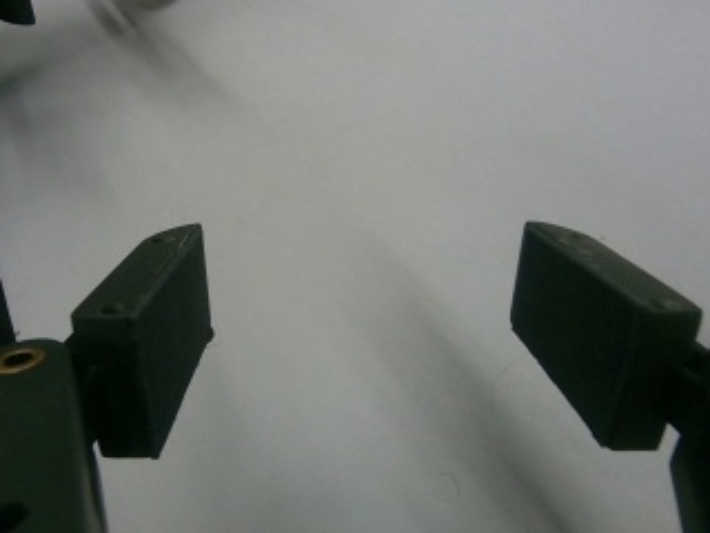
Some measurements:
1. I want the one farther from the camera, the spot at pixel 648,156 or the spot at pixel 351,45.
the spot at pixel 351,45
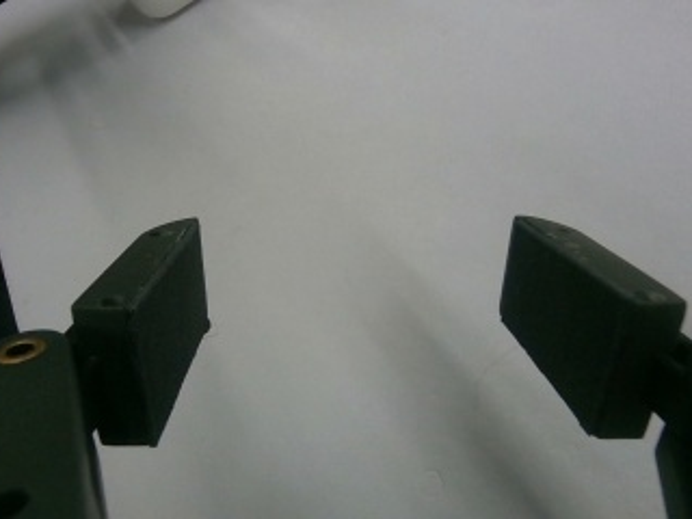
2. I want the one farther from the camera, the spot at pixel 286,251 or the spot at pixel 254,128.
the spot at pixel 254,128
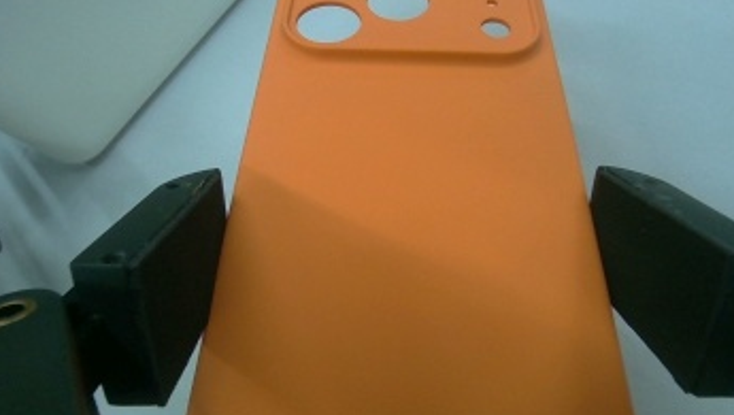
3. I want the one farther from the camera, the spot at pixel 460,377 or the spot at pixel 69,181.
the spot at pixel 69,181
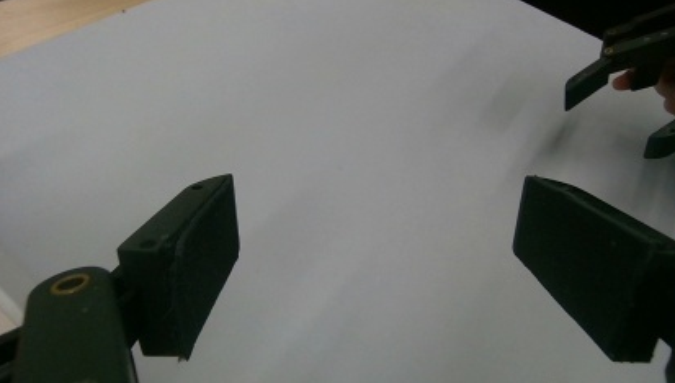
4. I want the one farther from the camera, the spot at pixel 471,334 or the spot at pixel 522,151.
the spot at pixel 522,151
